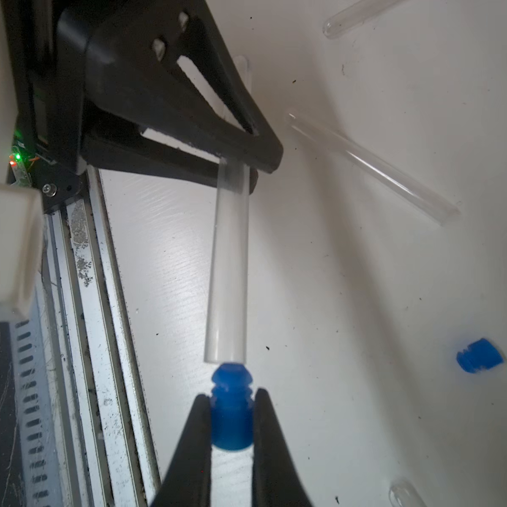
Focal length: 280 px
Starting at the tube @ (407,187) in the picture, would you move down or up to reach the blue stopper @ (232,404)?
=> Down.
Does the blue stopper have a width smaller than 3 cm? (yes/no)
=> Yes.
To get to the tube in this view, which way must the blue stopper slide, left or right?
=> Right.
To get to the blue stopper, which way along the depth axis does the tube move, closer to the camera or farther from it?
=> Closer.
